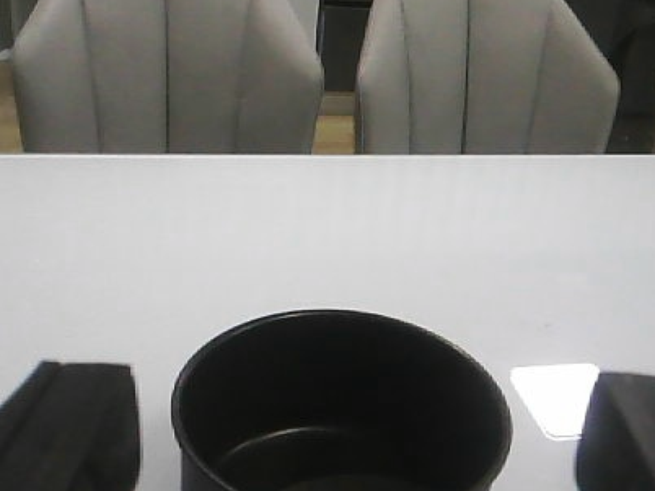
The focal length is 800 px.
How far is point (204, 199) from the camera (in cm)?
80.8
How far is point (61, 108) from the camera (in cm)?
121.4
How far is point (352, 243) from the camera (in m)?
0.750
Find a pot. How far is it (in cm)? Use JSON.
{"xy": [346, 439], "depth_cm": 49.9}
